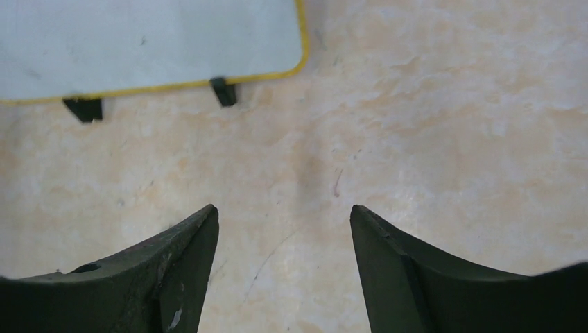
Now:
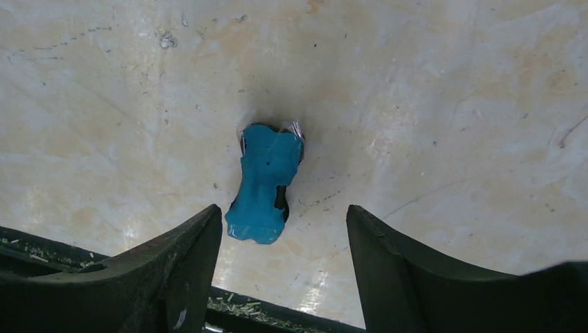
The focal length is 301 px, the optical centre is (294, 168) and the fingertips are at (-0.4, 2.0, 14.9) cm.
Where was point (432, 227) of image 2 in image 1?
[290, 269]
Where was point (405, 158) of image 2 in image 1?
[255, 229]
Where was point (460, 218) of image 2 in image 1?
[305, 256]
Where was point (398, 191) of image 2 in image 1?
[260, 249]
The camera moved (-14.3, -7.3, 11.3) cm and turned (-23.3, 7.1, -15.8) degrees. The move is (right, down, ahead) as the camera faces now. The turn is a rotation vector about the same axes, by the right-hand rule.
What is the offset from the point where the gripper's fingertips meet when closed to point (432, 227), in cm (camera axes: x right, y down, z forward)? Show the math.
In image 1: (290, 269)
Lens distortion: small
Corrected for the turn = (290, 269) rotated by (23.3, -7.1, 15.8) degrees = (244, 135)
Disparity in x = 244 − 432 = -188 px
Pixels from centre = 244 − 294 = -50 px
Depth = (focal length × move right − pixels from centre × move ahead) / disparity = (301 × (-14.3) − (-50) × 11.3) / (-188) = (-4304.3 − (-565)) / (-188) = -3739.3 / (-188) = 19.9 cm
Right of the camera = (x − centre x) × depth / focal length = (432 − 294) × 19.9 / 301 = 9.1 cm
Down from the camera = (y − centre y) × depth / focal length = (227 − 168) × 19.9 / 301 = 3.9 cm
From the fingertips = (right, down, depth) − fingertips = (9.1, 3.9, 19.9) − (-0.4, 2.0, 14.9) = (9.5, 1.9, 5.0) cm
Between the fingers? no
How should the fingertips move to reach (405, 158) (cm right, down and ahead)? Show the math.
In image 1: (255, 229)
Lens distortion: small
Corrected for the turn = (255, 229) rotated by (23.3, -7.1, 15.8) degrees = (217, 87)
Disparity in x = 217 − 405 = -188 px
Pixels from centre = 217 − 294 = -77 px
Depth = (focal length × move right − pixels from centre × move ahead) / disparity = (301 × (-14.3) − (-77) × 11.3) / (-188) = (-4304.3 − (-870.1)) / (-188) = -3434.2 / (-188) = 18.3 cm
Right of the camera = (x − centre x) × depth / focal length = (405 − 294) × 18.3 / 301 = 6.7 cm
Down from the camera = (y − centre y) × depth / focal length = (158 − 168) × 18.3 / 301 = -0.6 cm
From the fingertips = (right, down, depth) − fingertips = (6.7, -0.6, 18.3) − (-0.4, 2.0, 14.9) = (7.1, -2.6, 3.4) cm
Between the fingers? no
